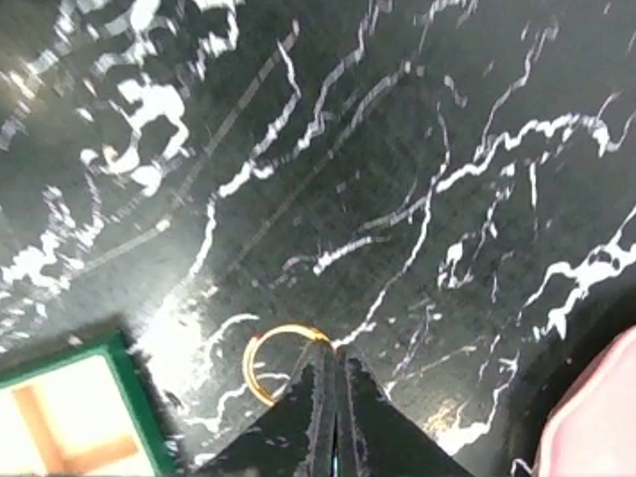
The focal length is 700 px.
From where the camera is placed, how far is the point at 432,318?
11.89 inches

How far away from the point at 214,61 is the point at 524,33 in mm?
128

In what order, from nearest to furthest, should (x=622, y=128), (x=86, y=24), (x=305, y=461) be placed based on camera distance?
(x=305, y=461), (x=86, y=24), (x=622, y=128)

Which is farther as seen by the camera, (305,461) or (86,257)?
(86,257)

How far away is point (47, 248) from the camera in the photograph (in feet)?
0.936

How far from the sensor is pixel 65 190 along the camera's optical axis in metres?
0.283

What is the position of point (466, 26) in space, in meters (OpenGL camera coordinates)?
(0.061, 0.087, -0.290)

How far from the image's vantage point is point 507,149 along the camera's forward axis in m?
0.297

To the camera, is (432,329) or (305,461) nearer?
(305,461)

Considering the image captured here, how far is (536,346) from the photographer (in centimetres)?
30.8

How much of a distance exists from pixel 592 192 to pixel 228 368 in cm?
17.4

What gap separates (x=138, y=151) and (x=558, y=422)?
0.205m

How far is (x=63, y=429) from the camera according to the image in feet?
0.938

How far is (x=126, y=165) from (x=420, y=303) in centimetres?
13.4

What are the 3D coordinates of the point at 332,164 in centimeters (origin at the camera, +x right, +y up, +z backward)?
(0.6, 3.0, -29.1)

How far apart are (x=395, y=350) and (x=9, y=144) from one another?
6.99 inches

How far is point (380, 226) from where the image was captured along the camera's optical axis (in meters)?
0.296

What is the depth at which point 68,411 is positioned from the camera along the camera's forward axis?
28.5cm

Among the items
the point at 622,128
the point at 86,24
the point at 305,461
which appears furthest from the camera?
the point at 622,128

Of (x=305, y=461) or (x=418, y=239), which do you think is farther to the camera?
(x=418, y=239)

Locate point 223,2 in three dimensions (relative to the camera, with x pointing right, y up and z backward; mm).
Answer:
(-37, 92, -281)

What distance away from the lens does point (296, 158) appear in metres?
0.290

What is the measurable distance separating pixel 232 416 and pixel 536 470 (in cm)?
13.3
